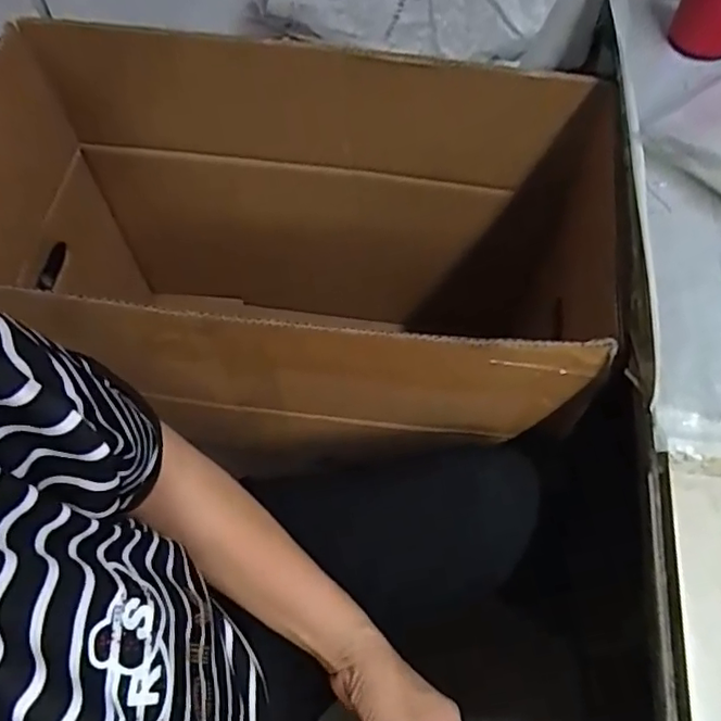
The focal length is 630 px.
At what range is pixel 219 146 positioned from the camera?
30.88 inches

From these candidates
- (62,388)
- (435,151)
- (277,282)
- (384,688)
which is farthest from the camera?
(277,282)

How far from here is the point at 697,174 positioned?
0.524m

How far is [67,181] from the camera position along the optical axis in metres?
0.828

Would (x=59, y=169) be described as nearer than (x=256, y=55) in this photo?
No

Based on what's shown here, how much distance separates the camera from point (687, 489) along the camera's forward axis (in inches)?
16.00

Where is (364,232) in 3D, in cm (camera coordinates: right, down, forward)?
(0.7, -16.5, 87.2)

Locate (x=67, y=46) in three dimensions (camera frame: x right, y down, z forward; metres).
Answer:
(-0.286, -0.303, 0.665)

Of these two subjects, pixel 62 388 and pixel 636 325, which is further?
pixel 636 325

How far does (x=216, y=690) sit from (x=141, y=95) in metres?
0.623

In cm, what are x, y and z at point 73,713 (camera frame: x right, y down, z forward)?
(-11.2, 13.9, 23.7)

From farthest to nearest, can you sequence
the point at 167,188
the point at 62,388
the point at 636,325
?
the point at 167,188 > the point at 636,325 > the point at 62,388

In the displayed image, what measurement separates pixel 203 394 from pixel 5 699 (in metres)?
0.406

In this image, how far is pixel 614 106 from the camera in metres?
0.657

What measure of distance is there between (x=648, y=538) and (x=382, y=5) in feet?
1.949

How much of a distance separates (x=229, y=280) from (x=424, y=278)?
0.933 ft

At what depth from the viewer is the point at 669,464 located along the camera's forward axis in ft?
1.370

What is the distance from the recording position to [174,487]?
440 mm

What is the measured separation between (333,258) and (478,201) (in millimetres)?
218

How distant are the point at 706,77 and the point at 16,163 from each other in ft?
2.508

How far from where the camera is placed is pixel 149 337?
534mm

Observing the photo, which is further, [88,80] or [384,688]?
[88,80]

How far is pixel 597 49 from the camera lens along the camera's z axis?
0.760m
